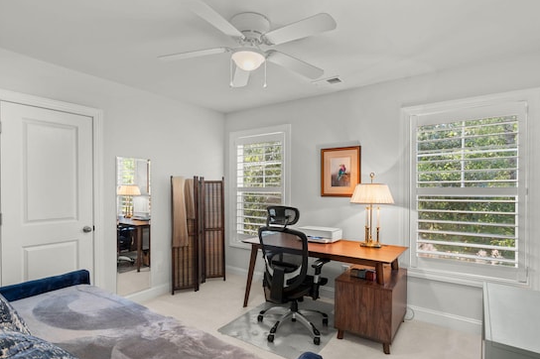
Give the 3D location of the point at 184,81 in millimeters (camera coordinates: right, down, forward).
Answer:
(-948, -1069, 3310)

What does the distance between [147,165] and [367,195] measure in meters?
2.56

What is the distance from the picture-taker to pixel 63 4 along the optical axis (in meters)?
1.93

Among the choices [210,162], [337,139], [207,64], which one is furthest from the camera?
[210,162]

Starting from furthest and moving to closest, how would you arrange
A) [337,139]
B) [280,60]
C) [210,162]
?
[210,162]
[337,139]
[280,60]

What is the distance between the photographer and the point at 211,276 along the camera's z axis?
4228mm

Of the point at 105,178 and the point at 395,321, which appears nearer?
the point at 395,321

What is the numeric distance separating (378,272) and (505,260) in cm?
118

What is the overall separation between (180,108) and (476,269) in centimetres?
382

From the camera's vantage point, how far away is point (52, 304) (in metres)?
1.81

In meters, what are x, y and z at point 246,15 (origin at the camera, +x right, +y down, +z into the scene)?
(-0.15, -1.06, 1.99)

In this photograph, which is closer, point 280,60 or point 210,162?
point 280,60

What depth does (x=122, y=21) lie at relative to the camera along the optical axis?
83.7 inches

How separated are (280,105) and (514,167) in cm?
262

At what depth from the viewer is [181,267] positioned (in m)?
3.79

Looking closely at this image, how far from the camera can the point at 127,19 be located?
210cm

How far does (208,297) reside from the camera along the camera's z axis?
3.63 meters

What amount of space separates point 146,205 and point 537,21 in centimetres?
389

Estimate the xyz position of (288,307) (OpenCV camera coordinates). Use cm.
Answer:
(20, 144, 328)

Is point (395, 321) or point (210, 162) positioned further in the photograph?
point (210, 162)

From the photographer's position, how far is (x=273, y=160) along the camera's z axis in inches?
165

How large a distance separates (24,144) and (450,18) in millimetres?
3522

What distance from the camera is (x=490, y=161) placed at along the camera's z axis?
2795 millimetres
